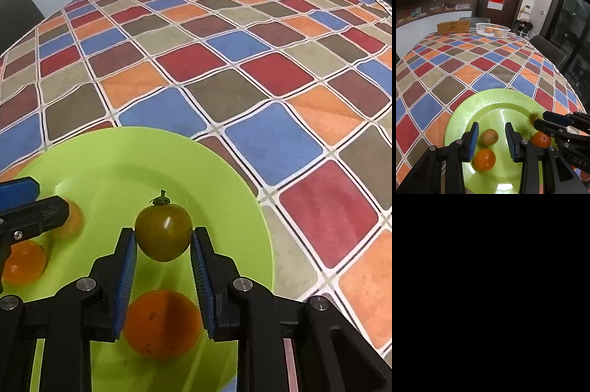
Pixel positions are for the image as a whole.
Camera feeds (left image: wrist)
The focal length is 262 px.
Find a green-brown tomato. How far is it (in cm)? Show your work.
Position in the image: (164, 232)
Edges: (142, 251), (185, 209)
Span in pixels = √((185 − 142)² + (251 − 209)²) = 60 px
Actual span ≈ 2.7 cm
Distance = focal length × actual span ÷ span in pixels = 262 × 2.7 ÷ 60 = 11.8 cm
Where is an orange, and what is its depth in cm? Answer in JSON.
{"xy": [163, 324], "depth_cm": 11.0}
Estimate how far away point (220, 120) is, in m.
0.232
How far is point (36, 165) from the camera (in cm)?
20.9
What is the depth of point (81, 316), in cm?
6.3
